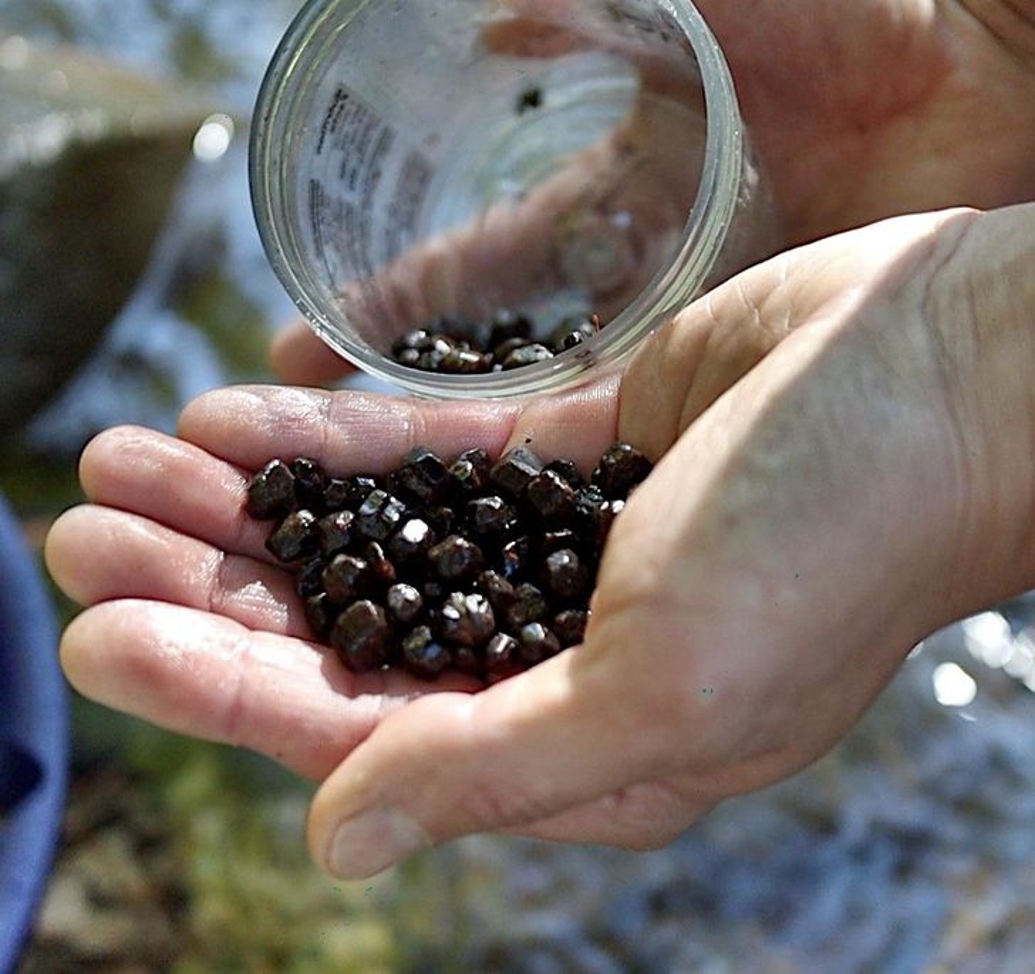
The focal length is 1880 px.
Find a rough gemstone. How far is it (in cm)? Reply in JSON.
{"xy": [361, 637], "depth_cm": 31.5}
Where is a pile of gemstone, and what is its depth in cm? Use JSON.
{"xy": [445, 555], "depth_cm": 32.9}
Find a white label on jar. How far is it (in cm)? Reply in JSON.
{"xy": [363, 189], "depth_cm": 38.5}
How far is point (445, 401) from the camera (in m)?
0.357
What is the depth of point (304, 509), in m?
0.340
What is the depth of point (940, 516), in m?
0.306
